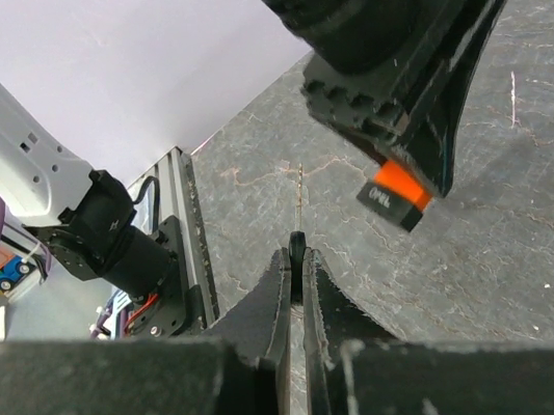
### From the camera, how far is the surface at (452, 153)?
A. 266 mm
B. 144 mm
A. 266 mm

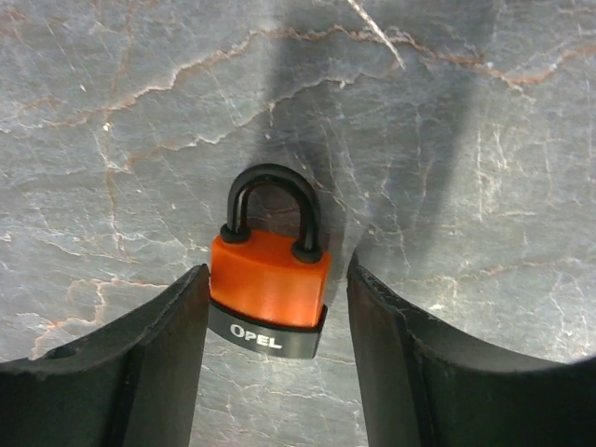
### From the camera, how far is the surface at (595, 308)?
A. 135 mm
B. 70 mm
A. 135 mm

